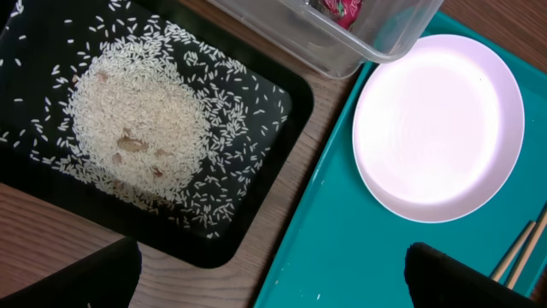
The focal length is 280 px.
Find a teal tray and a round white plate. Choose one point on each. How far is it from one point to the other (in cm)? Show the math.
Teal tray: at (337, 269), depth ≈ 30.1 cm
Round white plate: at (439, 118), depth ≈ 29.1 cm
Difference in the image plane ≈ 19.4 cm
Depth difference = 30.1 - 29.1 = 1.0 cm
Distance = sqrt(difference in the image plane^2 + depth difference^2) = sqrt(19.4^2 + 1.0^2) = 19.4 cm
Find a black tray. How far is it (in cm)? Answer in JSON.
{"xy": [27, 175], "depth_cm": 24.0}
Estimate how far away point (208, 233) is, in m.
0.28
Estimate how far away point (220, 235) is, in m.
0.28
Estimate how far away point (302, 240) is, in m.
0.29
